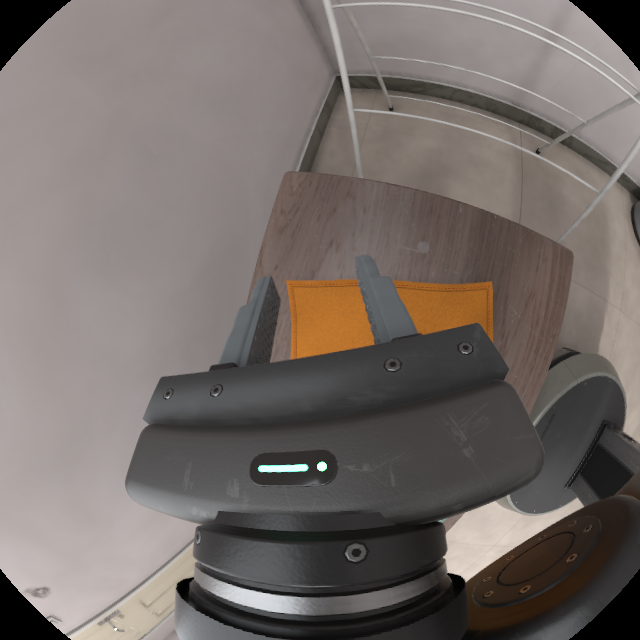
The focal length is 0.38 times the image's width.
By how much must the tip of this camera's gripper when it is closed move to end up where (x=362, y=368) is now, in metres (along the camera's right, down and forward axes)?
(0.013, 0.038, -0.090)

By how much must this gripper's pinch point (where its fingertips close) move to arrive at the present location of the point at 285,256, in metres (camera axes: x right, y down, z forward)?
(-0.040, -0.054, 0.144)

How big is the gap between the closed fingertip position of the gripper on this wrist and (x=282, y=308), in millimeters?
156

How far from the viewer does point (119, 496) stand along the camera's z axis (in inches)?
14.19

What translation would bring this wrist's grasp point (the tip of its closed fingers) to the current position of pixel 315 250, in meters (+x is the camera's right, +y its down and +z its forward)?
(-0.003, -0.057, 0.132)

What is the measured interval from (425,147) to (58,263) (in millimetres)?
1024

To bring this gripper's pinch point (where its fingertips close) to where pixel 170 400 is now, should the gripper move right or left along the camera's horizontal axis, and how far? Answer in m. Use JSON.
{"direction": "left", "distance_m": 0.046}

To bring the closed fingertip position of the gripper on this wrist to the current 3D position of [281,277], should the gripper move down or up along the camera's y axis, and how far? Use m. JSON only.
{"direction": "up", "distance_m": 0.028}

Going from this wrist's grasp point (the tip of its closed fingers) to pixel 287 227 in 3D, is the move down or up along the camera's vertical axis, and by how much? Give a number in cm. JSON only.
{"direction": "up", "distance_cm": 9.2}

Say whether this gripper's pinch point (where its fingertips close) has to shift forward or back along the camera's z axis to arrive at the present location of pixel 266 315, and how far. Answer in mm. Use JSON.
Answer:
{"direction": "back", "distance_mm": 27}

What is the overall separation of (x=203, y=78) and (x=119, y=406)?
70.3 centimetres

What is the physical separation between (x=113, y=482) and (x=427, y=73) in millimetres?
1588

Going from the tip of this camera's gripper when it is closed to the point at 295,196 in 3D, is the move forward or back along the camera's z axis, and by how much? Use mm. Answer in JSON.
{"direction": "forward", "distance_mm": 136}

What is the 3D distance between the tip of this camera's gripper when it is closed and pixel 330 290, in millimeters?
128

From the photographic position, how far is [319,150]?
0.775m

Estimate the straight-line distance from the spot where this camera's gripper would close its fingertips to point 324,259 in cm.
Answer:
13.7

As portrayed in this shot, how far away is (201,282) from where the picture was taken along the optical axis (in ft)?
1.753

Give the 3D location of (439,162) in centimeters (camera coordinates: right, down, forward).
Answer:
(40.8, -53.7, 64.3)

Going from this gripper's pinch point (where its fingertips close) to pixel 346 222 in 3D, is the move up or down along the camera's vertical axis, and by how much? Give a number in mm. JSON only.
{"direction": "up", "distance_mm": 88}

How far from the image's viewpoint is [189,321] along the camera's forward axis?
533mm
